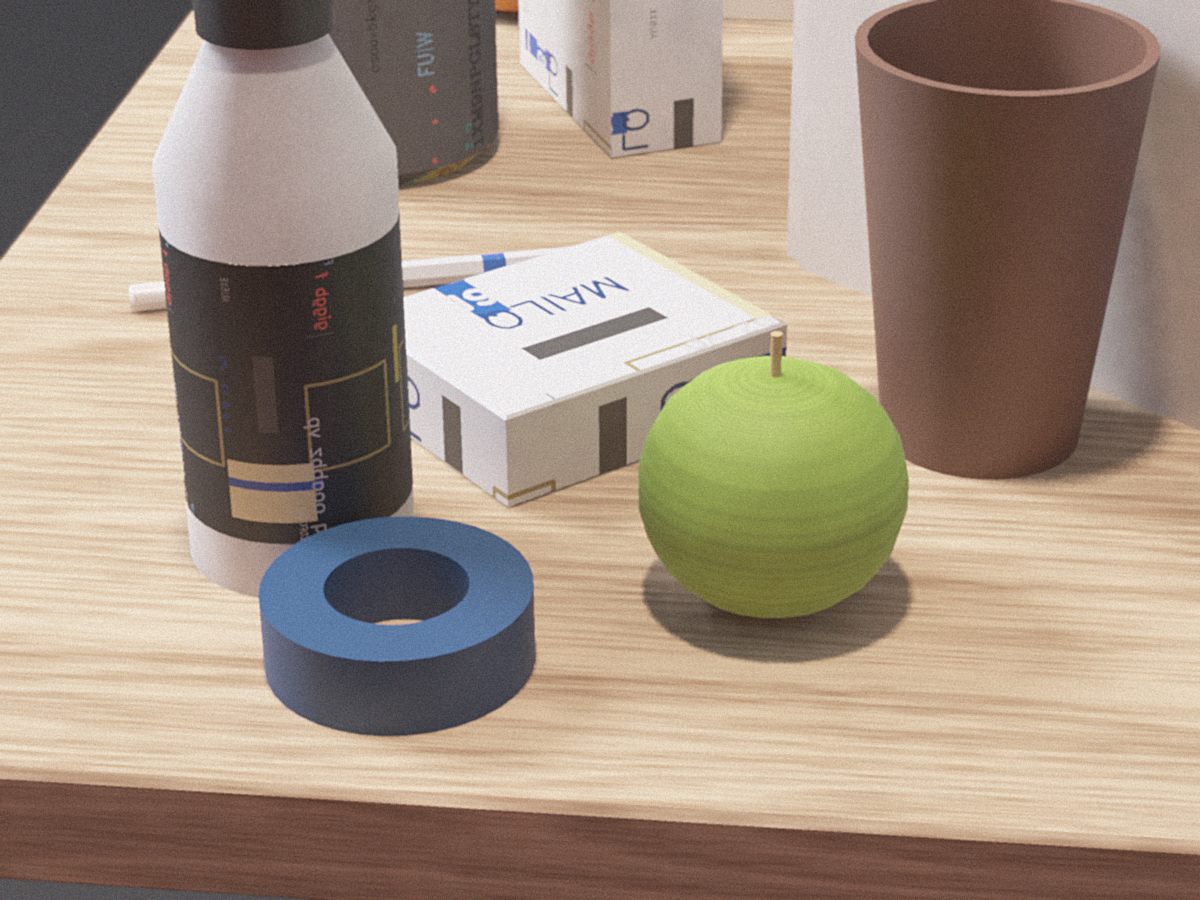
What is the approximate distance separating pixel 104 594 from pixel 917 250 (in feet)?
0.680

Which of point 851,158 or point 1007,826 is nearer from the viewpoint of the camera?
point 1007,826

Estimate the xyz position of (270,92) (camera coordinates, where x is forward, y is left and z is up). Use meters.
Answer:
(0.547, 0.070, 0.076)

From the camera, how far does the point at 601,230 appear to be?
778 millimetres

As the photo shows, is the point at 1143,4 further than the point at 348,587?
Yes

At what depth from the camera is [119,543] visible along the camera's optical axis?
0.618 metres

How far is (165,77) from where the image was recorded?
35.26 inches

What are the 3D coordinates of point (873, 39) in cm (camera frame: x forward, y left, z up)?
(62.5, -6.6, 9.9)

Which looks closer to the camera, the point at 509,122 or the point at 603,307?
the point at 603,307

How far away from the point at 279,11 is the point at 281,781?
16.0 cm

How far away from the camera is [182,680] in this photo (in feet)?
1.858

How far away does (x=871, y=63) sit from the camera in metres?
0.601

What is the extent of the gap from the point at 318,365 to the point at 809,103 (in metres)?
0.215

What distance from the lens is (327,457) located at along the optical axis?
579mm

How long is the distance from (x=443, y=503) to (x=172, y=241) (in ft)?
0.350

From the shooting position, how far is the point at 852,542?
0.560 metres

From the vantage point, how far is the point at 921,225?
0.609 meters
